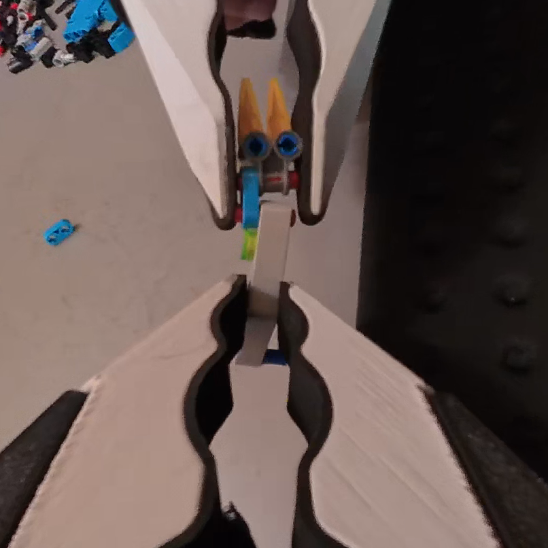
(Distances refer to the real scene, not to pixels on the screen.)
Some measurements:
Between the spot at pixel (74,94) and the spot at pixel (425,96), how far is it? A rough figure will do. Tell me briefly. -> About 24 centimetres, straight-line.
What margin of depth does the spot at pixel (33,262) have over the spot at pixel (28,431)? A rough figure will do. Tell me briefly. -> The spot at pixel (33,262) is 20 centimetres farther back.
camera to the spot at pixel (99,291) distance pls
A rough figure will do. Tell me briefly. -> 25 centimetres from the camera.
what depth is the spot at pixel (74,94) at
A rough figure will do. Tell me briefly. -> About 36 centimetres from the camera.
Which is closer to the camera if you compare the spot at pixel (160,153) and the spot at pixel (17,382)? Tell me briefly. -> The closer one is the spot at pixel (17,382).
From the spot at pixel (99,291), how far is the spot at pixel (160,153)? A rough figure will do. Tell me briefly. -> Roughly 8 centimetres in a straight line.
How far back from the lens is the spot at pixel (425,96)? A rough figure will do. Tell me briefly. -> I'd say 22 centimetres.
